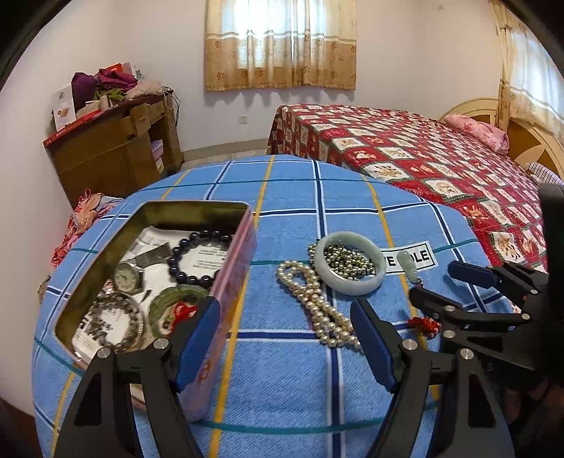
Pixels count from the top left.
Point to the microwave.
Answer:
No microwave in view
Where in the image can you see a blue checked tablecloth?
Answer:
x=289, y=381
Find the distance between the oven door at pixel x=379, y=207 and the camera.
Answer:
Not visible
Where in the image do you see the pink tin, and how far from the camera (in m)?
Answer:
x=226, y=282, 0.151 m
